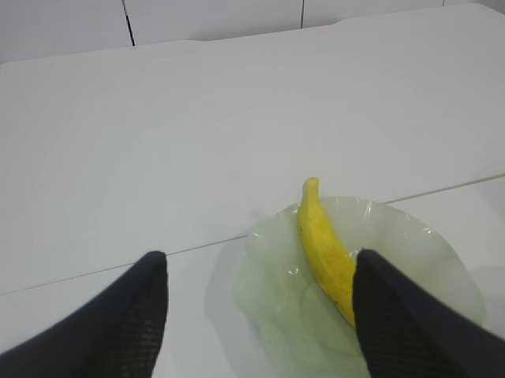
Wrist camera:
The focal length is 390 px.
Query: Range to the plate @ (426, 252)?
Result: 39.5 cm
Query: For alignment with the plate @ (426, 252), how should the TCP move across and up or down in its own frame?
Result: Right 17.1 cm, down 14.1 cm
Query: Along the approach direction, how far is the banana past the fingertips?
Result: 24.0 cm
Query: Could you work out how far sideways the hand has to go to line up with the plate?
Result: Right 17.1 cm
